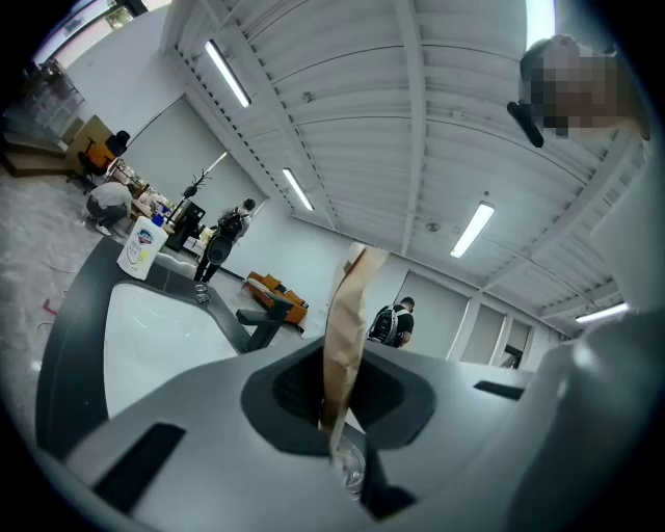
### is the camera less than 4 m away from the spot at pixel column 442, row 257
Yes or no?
yes

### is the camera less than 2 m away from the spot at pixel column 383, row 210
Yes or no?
no

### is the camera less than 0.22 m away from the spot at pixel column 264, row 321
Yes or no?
no

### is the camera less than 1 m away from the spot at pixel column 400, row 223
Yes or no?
no

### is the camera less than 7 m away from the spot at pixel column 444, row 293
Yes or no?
yes

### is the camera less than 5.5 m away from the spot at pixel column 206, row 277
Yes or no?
yes

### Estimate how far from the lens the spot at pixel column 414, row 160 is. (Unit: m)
1.42 m, roughly.

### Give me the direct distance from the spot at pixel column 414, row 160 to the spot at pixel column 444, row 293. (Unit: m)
The distance is about 2.98 m.

